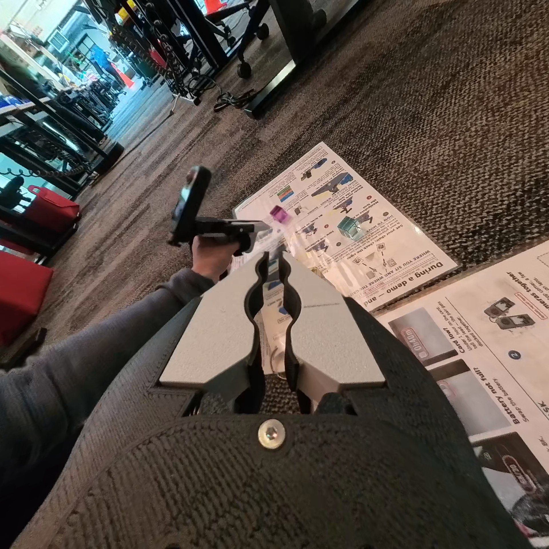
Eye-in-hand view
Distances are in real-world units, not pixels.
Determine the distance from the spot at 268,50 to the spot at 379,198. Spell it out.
One hundred twenty-eight centimetres
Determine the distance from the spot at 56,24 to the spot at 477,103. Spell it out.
Six hundred ninety-one centimetres
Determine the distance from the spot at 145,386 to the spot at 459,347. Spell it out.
Thirty-one centimetres
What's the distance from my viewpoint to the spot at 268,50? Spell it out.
One hundred seventeen centimetres
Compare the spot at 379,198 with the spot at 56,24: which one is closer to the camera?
The spot at 379,198
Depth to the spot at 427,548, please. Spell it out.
Four centimetres
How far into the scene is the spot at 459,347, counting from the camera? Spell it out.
Twenty-five centimetres
